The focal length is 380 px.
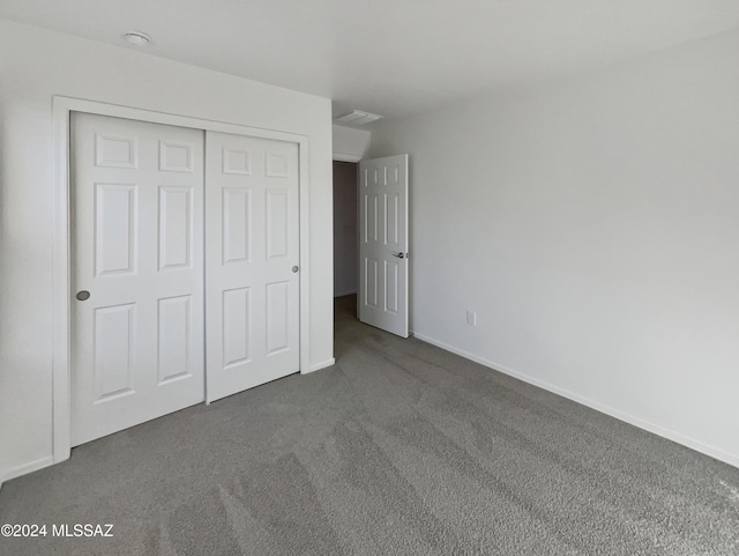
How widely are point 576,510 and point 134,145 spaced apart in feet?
10.2

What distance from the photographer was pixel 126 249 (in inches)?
93.1

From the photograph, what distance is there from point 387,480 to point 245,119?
2.52 meters

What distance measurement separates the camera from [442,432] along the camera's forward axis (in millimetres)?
2395

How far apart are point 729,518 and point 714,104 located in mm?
2108

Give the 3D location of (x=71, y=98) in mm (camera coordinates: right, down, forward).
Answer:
(-1627, -975, 2078)

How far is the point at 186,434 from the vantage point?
239cm

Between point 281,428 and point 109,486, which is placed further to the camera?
point 281,428

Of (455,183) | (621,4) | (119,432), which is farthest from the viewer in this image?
(455,183)

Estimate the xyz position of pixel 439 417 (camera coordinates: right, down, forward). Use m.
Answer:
(0.47, 0.94, 2.58)

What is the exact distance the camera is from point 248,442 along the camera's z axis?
2.31m

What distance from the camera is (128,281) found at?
2387mm

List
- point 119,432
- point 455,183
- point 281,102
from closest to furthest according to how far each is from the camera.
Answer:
1. point 119,432
2. point 281,102
3. point 455,183

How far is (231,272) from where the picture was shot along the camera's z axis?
2822 mm

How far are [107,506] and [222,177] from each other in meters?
2.02

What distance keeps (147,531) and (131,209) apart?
68.9 inches

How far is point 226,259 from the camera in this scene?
9.16ft

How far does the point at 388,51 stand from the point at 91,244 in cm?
211

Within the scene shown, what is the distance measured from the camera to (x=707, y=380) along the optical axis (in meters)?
2.24

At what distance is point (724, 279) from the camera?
213 cm

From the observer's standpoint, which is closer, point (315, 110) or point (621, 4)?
point (621, 4)

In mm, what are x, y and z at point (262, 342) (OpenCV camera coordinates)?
(-852, 516, 3043)

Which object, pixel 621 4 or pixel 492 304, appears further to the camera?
pixel 492 304
